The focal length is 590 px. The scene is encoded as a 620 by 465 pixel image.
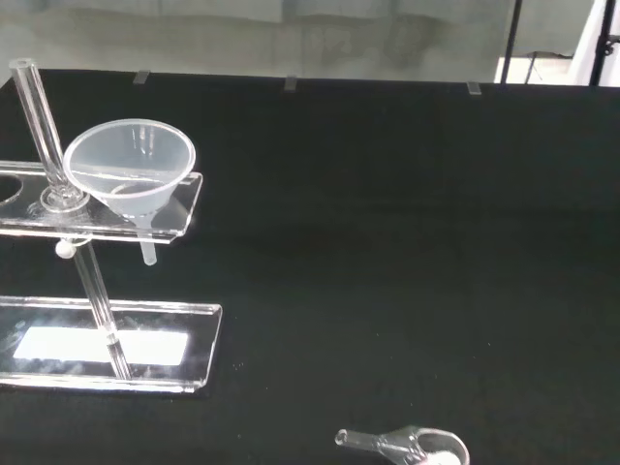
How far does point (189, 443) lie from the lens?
0.49m

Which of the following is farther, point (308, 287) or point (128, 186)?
point (308, 287)

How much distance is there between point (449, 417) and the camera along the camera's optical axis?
1.690ft

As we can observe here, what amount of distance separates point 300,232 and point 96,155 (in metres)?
0.29

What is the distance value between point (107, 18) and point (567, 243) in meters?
0.89

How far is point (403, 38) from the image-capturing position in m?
1.10

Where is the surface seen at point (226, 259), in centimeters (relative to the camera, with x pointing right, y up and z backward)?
(-9.6, -2.9, -66.0)

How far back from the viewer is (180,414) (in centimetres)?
51.4

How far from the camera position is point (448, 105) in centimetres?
92.5

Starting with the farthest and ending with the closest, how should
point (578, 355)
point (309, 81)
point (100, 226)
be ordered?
point (309, 81) → point (578, 355) → point (100, 226)

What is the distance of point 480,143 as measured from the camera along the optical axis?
0.84 metres

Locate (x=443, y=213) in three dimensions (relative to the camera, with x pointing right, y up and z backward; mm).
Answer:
(160, 24, -725)

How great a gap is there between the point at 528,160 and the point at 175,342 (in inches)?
20.95

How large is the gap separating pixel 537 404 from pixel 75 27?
1031 millimetres

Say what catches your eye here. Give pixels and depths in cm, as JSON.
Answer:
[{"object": "stand", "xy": [108, 338], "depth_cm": 55.7}, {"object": "funnel", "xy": [130, 172], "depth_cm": 46.5}]

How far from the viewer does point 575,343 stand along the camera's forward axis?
57.8 cm

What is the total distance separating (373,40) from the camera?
1.11 metres

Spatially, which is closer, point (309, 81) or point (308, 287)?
point (308, 287)
